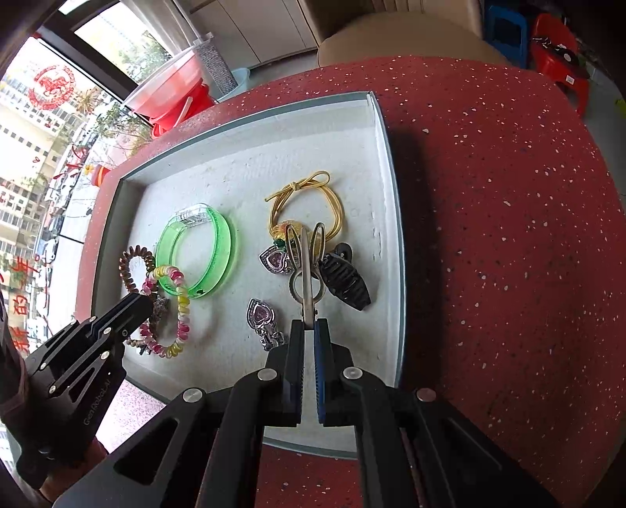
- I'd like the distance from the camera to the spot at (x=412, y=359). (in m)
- 0.118 meters
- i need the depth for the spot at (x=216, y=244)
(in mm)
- 154 millimeters
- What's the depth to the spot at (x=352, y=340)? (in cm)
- 12.9 centimeters
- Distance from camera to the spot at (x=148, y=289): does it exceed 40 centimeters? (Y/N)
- N
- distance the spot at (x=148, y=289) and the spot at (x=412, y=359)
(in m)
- 0.196 meters
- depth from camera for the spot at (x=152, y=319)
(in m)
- 0.170 meters
